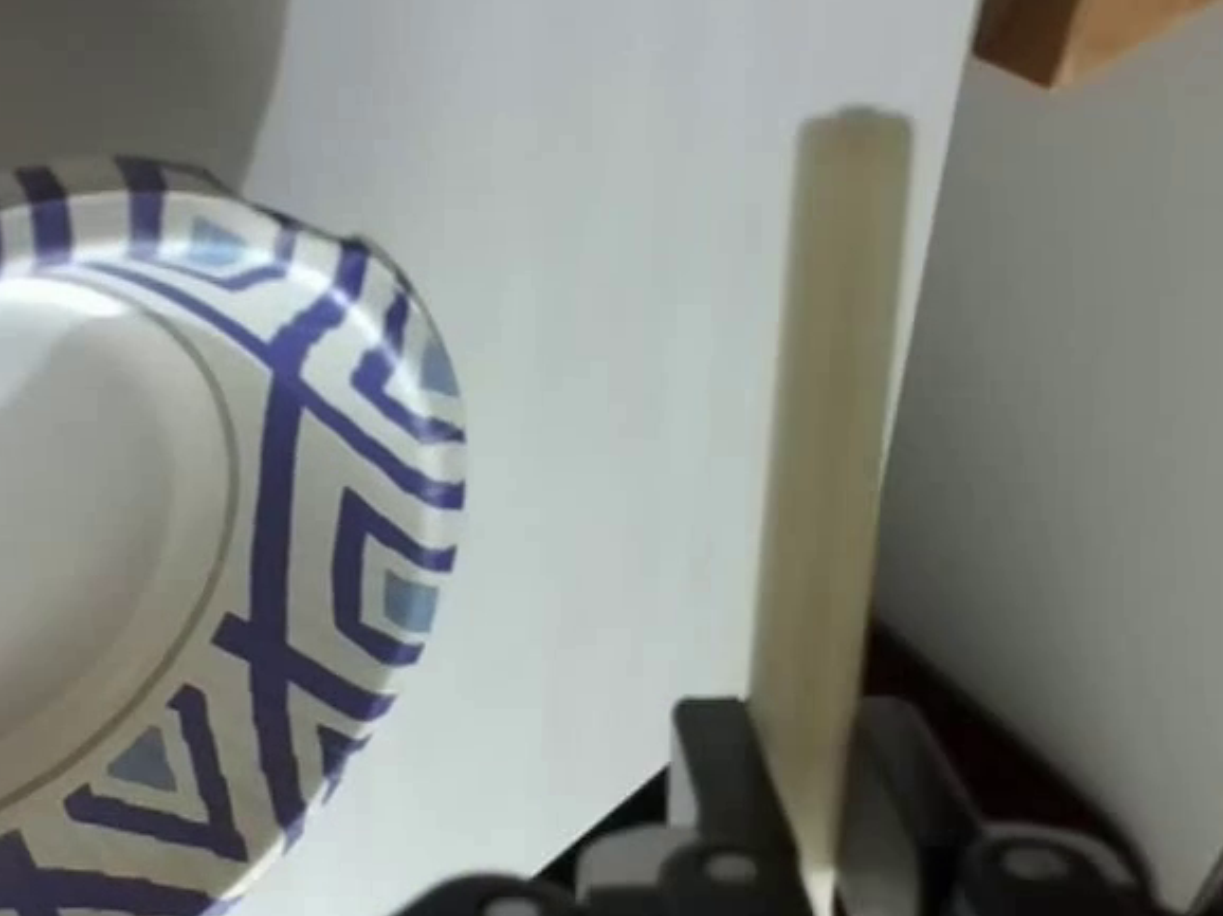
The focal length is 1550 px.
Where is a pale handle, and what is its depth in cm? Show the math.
Pixel: (836, 419)
Edges: (762, 516), (878, 527)
Apparent size = √((878 − 762)² + (527 − 516)²) = 117 px
True size ≈ 1.1 cm
Depth = focal length × true size / apparent size = 1550 × 1.1 / 117 = 14.6 cm
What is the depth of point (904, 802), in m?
0.14
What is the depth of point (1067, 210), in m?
0.80
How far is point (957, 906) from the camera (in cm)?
12.6
